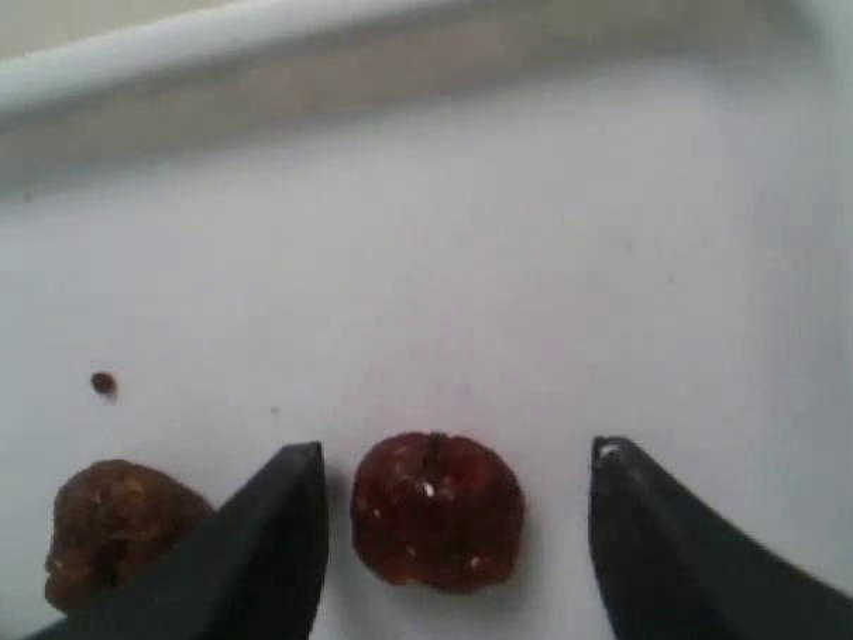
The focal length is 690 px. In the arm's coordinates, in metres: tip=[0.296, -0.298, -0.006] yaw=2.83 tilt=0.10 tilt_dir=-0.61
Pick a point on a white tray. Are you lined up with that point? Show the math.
White tray: at (637, 247)
Spot straight below the gripper: (458, 491)
Gap right in the picture ≈ 0.027 m
Gap up in the picture ≈ 0.042 m
Picture right, in the arm's axes = (cos(yaw), sin(yaw)) = (cos(2.83), sin(2.83)) = (-0.952, 0.307)
Picture up, in the arm's axes = (-sin(yaw), cos(yaw)) = (-0.307, -0.952)
Move = gap right × picture right + gap up × picture up = 0.027 × (-0.952, 0.307) + 0.042 × (-0.307, -0.952) = (-0.039, -0.032) m
Target = tip + move = (0.296, -0.298) + (-0.039, -0.032) = (0.257, -0.330) m
Distance to move = √((-0.039)² + (-0.032)²) = 0.050 m
Lined up (within 0.02 m)? 0.050 ≥ 0.02, so no
